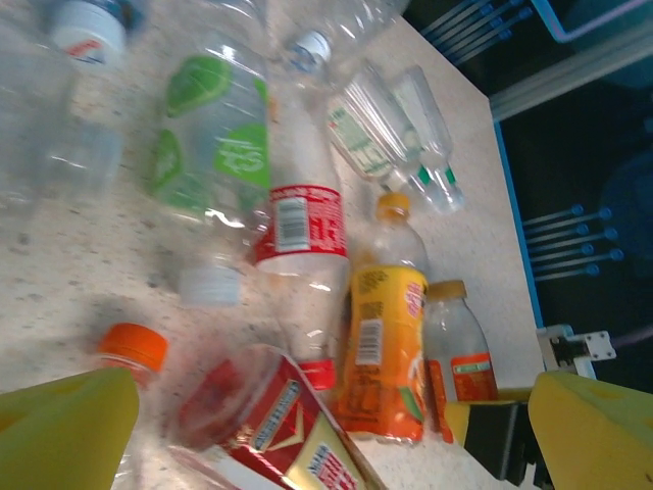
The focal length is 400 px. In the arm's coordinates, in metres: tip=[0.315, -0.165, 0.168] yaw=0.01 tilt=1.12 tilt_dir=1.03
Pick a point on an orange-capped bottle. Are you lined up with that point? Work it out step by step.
Orange-capped bottle: at (133, 352)
Spot straight below the gripper: (100, 397)
Offset right in the image: about -0.001 m
Offset up in the image: about 0.019 m
Image right, in the arm's axes = (cos(yaw), sin(yaw)) = (cos(0.01), sin(0.01)) = (1.000, 0.010)
Image up, in the arm's axes = (-sin(yaw), cos(yaw)) = (-0.010, 1.000)
Move = offset right * image right + offset up * image up = -0.001 * (1.000, 0.010) + 0.019 * (-0.010, 1.000) = (-0.001, 0.019) m
Goal = tip + move = (0.315, -0.165) + (-0.001, 0.019) = (0.314, -0.146) m
Length of the move = sqrt((-0.001)^2 + 0.019^2) = 0.019 m
Lined up (within 0.02 m)? 0.019 < 0.02, so yes
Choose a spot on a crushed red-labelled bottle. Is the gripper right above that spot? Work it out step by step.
Crushed red-labelled bottle: at (275, 419)
Spot straight below the gripper: (100, 397)
Offset right in the image: about 0.057 m
Offset up in the image: about -0.009 m
Image right, in the arm's axes = (cos(yaw), sin(yaw)) = (cos(0.01), sin(0.01)) = (1.000, 0.010)
Image up, in the arm's axes = (-sin(yaw), cos(yaw)) = (-0.010, 1.000)
Move = offset right * image right + offset up * image up = 0.057 * (1.000, 0.010) + (-0.009) * (-0.010, 1.000) = (0.057, -0.008) m
Goal = tip + move = (0.315, -0.165) + (0.057, -0.008) = (0.372, -0.173) m
Length of the move = sqrt(0.057^2 + (-0.008)^2) = 0.058 m
Lined up (within 0.02 m)? 0.058 >= 0.02, so no
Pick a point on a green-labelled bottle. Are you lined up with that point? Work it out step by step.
Green-labelled bottle: at (219, 143)
Spot straight below the gripper: (100, 397)
Offset right in the image: about 0.012 m
Offset up in the image: about 0.126 m
Image right, in the arm's axes = (cos(yaw), sin(yaw)) = (cos(0.01), sin(0.01)) = (1.000, 0.010)
Image up, in the arm's axes = (-sin(yaw), cos(yaw)) = (-0.010, 1.000)
Move = offset right * image right + offset up * image up = 0.012 * (1.000, 0.010) + 0.126 * (-0.010, 1.000) = (0.011, 0.126) m
Goal = tip + move = (0.315, -0.165) + (0.011, 0.126) = (0.326, -0.039) m
Length of the move = sqrt(0.011^2 + 0.126^2) = 0.126 m
Lined up (within 0.02 m)? 0.126 >= 0.02, so no
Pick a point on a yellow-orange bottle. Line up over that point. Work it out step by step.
Yellow-orange bottle: at (383, 352)
Spot straight below the gripper: (100, 397)
Offset right in the image: about 0.164 m
Offset up in the image: about 0.034 m
Image right, in the arm's axes = (cos(yaw), sin(yaw)) = (cos(0.01), sin(0.01)) = (1.000, 0.010)
Image up, in the arm's axes = (-sin(yaw), cos(yaw)) = (-0.010, 1.000)
Move = offset right * image right + offset up * image up = 0.164 * (1.000, 0.010) + 0.034 * (-0.010, 1.000) = (0.164, 0.036) m
Goal = tip + move = (0.315, -0.165) + (0.164, 0.036) = (0.479, -0.129) m
Length of the move = sqrt(0.164^2 + 0.036^2) = 0.168 m
Lined up before the move (within 0.02 m)? 0.168 >= 0.02, so no
